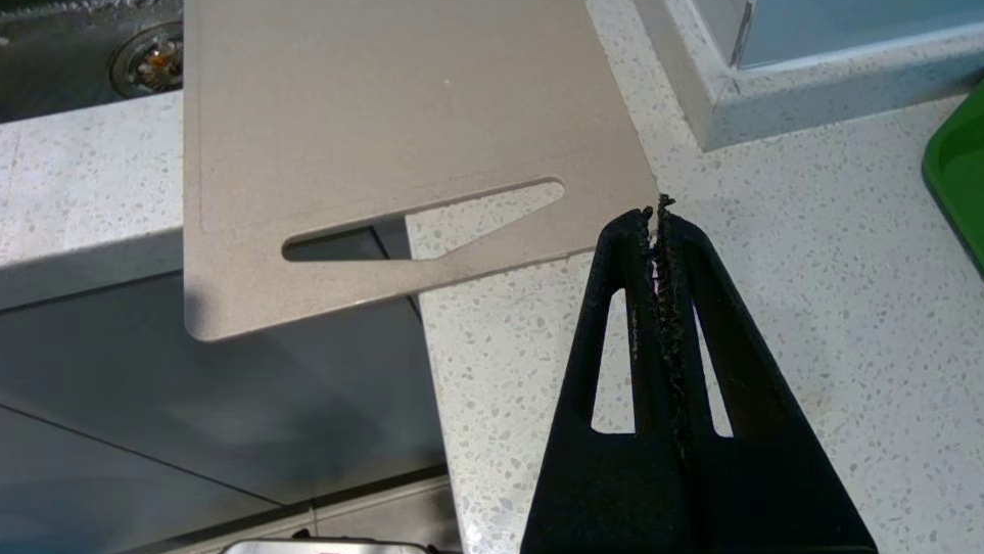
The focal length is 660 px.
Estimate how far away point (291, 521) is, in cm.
113.3
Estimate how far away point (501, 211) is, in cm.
36.2
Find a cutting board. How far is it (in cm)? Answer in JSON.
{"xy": [403, 92], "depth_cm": 39.4}
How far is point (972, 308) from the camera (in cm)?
33.6
